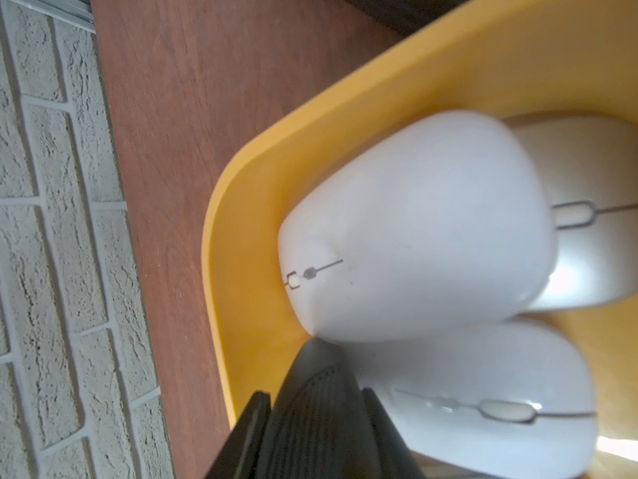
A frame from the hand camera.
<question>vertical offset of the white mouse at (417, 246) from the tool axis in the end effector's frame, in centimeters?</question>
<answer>That's 5.3cm up, gripper frame.</answer>
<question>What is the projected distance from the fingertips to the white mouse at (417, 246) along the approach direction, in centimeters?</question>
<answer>Roughly 0.6cm ahead of the tips.</answer>
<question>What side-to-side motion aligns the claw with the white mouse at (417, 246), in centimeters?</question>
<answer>That's 2.9cm to the right.</answer>
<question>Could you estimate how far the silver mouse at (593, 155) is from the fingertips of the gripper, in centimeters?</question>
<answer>Roughly 11.1cm.</answer>
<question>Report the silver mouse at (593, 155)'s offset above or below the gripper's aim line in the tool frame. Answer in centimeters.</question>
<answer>It's 7.5cm up in the gripper's frame.</answer>
